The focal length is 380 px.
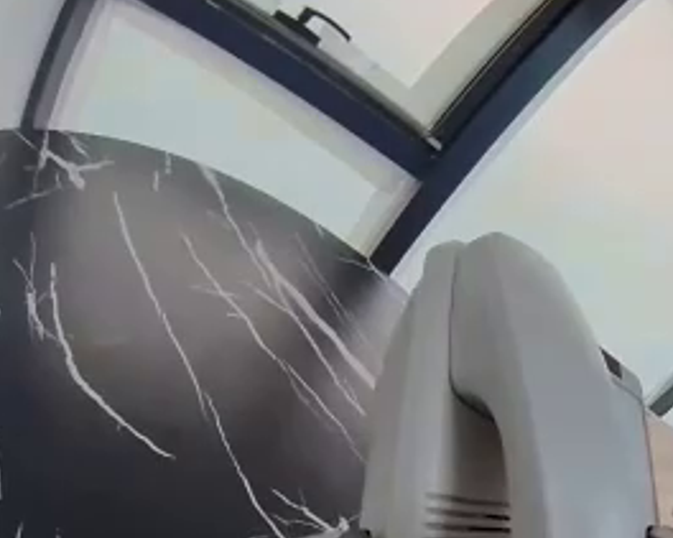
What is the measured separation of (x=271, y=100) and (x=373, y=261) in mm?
450

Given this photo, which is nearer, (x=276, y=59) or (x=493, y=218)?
(x=276, y=59)

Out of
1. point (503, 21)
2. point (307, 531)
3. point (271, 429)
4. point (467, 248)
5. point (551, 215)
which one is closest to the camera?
point (467, 248)

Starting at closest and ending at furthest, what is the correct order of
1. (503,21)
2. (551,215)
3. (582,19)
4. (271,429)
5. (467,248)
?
(467,248) → (271,429) → (582,19) → (503,21) → (551,215)

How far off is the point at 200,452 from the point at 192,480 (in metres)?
0.02

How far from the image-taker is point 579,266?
43.57 inches

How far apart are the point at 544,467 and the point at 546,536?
1.3cm

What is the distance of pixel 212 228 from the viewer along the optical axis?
1.738 feet

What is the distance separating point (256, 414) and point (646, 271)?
4.617 ft

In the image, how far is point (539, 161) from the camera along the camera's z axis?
0.97 meters

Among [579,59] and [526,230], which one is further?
[526,230]

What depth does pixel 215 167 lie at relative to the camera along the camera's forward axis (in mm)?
1013

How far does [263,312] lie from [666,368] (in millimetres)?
1869

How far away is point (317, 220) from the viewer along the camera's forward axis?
1.07 m

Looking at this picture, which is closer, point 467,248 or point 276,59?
point 467,248

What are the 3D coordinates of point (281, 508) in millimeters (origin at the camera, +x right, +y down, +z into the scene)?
(-50, 164, 257)

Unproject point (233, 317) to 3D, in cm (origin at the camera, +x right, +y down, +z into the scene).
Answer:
(-10.2, 4.5, 40.8)

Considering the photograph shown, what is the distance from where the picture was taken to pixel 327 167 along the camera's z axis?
1.00m

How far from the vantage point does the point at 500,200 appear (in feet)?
3.39

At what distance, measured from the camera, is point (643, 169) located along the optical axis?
3.099 ft

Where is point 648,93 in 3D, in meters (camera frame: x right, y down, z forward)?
(0.825, -0.573, 0.845)

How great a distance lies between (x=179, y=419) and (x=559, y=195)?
1.09 metres

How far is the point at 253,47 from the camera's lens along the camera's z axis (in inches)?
33.77
